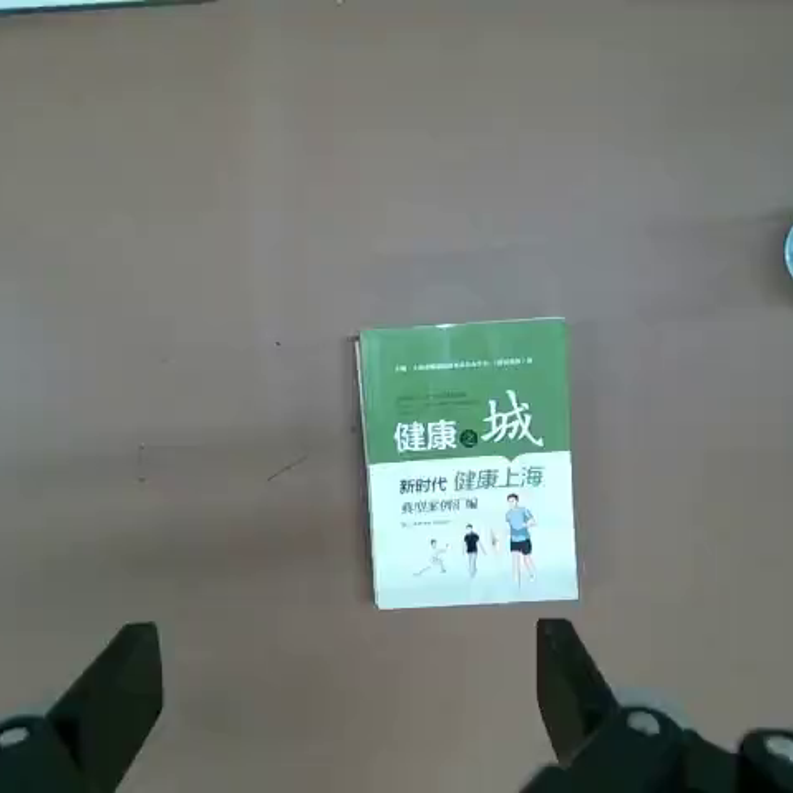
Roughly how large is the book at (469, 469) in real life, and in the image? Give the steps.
Physical size: about 23.9 cm
Opposite edges: (461, 325), (477, 604)
Size in the image = sqrt((477 - 461)^2 + (604 - 325)^2) = 279 px
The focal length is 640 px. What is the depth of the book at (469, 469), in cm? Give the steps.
Depth = focal length * physical size / size in the image = 640 * 23.9 / 279 = 54.8 cm
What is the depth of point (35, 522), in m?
0.578
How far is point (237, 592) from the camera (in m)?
0.586
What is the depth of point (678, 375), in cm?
58.4
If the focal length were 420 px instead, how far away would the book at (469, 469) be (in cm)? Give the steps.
Depth = focal length * physical size / size in the image = 420 * 23.9 / 279 = 36.0 cm
